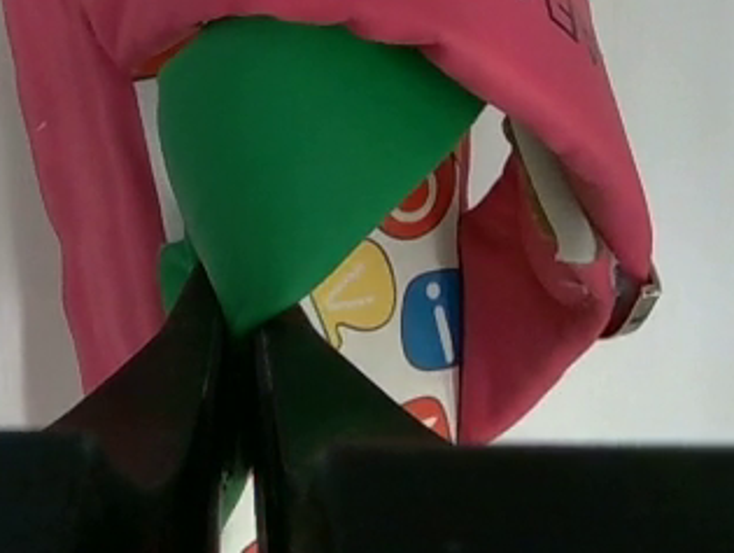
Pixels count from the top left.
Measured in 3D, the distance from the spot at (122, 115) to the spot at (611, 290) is 0.090 m.
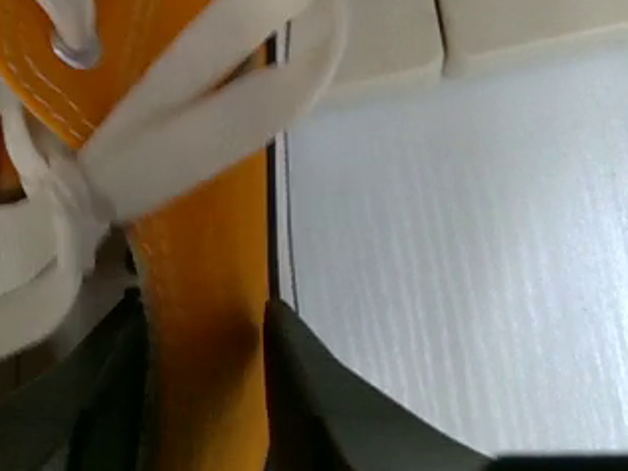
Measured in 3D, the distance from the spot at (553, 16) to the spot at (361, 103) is 0.048 m.
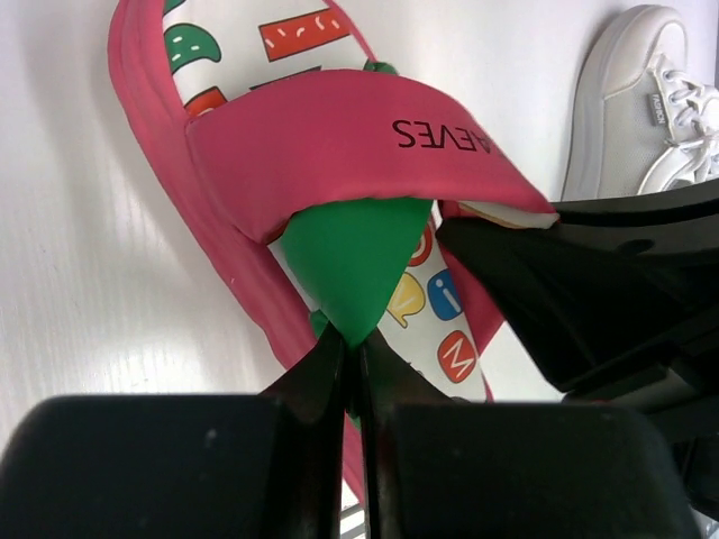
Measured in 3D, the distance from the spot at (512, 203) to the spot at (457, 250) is 0.042 m.
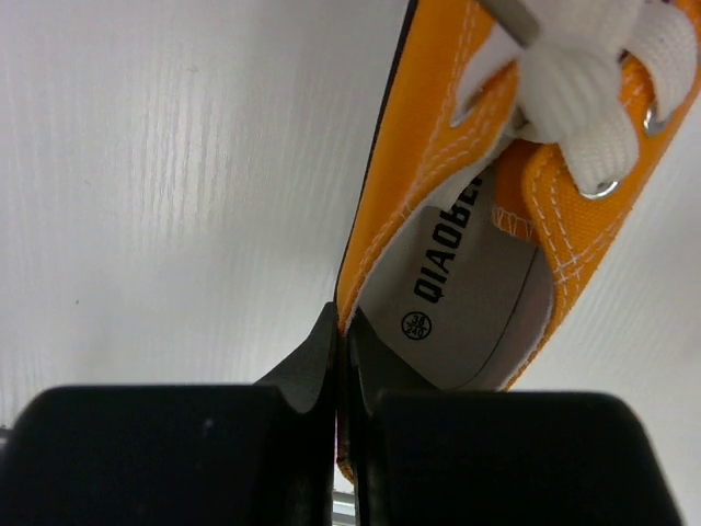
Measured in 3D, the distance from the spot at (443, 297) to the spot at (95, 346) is 0.164 m.
